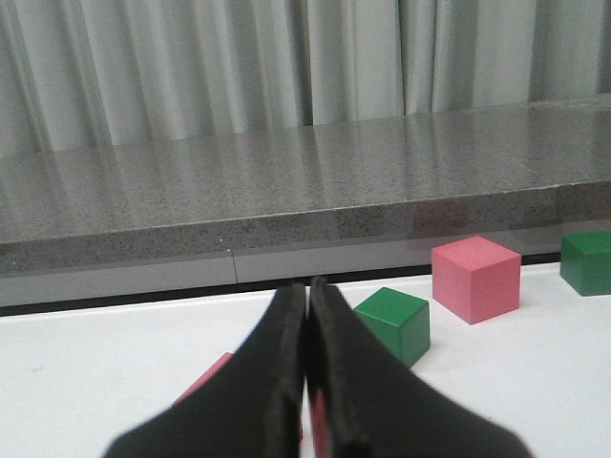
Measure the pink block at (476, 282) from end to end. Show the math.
Physical span ≈ 9.2 cm
Edges: (475, 236), (478, 321)
Span in pixels = √((478 − 475)² + (321 − 236)²) = 85 px
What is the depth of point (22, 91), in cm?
114.9
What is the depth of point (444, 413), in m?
0.065
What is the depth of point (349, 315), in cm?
10.1
